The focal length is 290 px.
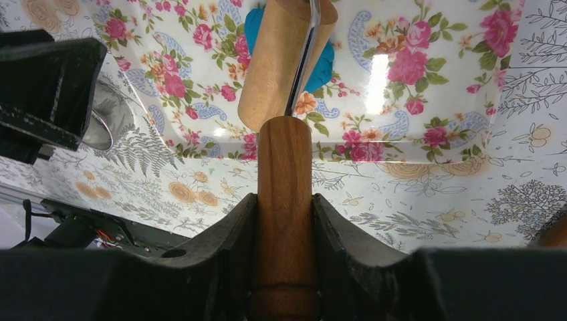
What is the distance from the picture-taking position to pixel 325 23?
0.502ft

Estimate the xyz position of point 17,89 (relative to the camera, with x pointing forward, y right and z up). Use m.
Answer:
(0.171, -0.161, 0.045)

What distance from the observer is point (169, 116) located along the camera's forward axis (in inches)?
12.00

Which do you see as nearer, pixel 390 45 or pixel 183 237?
pixel 390 45

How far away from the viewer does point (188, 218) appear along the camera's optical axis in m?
0.432

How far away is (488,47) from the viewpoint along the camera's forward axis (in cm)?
17.8

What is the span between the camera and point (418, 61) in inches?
7.67

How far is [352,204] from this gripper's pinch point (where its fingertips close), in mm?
171

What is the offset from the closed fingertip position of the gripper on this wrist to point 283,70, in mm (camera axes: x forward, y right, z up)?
(22, -1, 73)

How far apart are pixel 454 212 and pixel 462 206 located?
11 millimetres

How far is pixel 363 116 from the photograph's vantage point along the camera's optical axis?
234mm

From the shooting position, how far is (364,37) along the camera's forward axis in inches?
7.75

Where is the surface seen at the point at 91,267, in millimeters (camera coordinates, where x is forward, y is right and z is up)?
(33, -22, -12)

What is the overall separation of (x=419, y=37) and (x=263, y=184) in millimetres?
144

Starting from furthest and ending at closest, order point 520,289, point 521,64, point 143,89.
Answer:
point 143,89
point 521,64
point 520,289

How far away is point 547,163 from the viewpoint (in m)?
0.212

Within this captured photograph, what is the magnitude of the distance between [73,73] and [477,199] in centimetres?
33.4

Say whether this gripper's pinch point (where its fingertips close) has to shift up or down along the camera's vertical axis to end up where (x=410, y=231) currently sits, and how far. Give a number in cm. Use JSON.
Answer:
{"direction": "down", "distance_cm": 5.3}

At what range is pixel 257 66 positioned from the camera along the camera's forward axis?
17.8cm

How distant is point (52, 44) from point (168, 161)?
0.614ft

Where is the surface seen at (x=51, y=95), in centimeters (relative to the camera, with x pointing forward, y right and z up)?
(18.7, -15.3, 4.5)

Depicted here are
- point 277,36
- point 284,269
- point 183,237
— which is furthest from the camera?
point 183,237

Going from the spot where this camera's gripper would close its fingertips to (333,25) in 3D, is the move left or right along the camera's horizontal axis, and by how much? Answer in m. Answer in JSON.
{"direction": "right", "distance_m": 0.027}

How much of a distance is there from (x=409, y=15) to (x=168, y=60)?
200mm

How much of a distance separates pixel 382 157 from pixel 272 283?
0.587 feet

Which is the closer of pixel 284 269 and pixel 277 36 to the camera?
pixel 284 269

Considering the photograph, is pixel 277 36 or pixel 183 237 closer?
pixel 277 36
